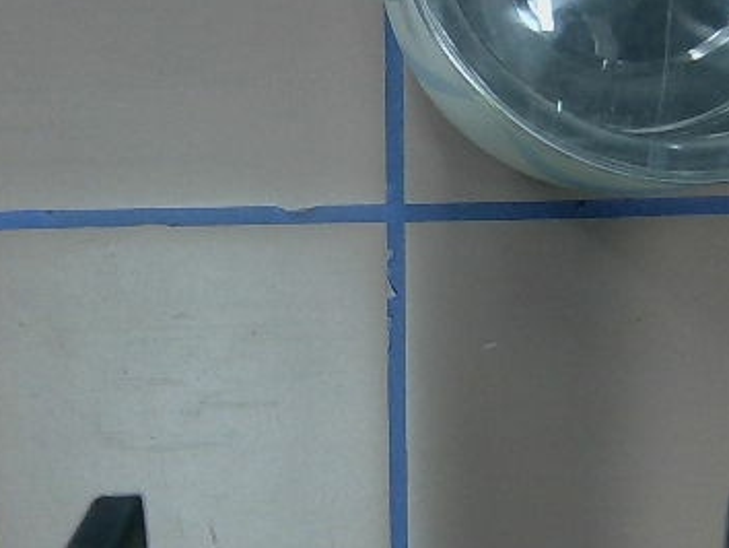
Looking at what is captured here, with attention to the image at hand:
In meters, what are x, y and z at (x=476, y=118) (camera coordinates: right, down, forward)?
(0.047, -0.066, 0.407)

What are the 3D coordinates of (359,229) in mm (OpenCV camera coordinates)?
(-3, -24, 518)

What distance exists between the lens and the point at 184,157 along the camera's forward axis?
51.7 centimetres

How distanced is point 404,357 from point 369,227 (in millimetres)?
73

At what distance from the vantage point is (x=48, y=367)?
53.1cm

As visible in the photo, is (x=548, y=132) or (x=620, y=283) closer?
(x=548, y=132)

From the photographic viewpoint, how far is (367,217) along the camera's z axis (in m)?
0.517

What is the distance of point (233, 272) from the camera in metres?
0.522

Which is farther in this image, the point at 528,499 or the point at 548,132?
the point at 528,499

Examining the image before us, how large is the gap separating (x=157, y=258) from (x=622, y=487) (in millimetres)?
283

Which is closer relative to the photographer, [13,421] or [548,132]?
[548,132]

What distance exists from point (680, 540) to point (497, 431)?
11.8cm

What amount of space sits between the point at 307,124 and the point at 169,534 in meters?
0.240

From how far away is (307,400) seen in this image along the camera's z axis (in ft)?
1.732

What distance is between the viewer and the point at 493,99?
1.238 feet

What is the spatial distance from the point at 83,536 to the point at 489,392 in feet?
1.348

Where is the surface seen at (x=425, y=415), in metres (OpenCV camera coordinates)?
(0.033, 0.077, 0.526)

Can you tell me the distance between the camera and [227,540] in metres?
0.537

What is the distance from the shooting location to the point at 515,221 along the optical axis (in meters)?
0.514

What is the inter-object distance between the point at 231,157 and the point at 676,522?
0.313m

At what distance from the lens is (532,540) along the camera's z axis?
53.1 centimetres
